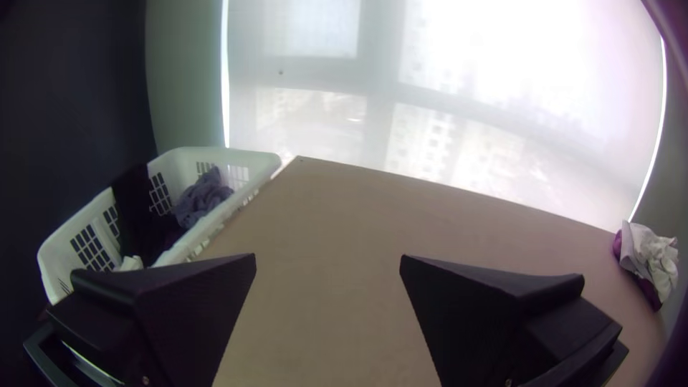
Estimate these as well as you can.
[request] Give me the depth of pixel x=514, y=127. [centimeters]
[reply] The depth is 58.0 cm.
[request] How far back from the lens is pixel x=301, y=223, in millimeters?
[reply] Its depth is about 394 mm.
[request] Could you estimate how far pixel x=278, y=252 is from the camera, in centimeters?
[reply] Close to 33.9 cm.
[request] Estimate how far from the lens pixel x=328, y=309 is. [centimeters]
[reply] It's 26.8 cm away.
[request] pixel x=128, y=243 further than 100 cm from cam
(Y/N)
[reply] N.
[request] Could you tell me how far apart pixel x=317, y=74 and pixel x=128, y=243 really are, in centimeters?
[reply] I get 72.8 cm.
